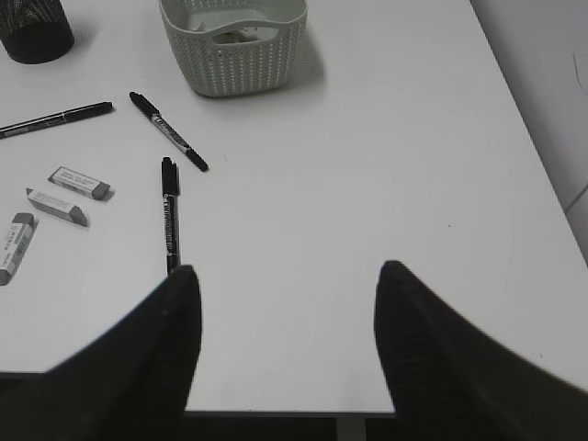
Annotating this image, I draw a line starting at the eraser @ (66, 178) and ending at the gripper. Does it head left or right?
right
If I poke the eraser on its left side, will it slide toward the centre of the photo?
yes
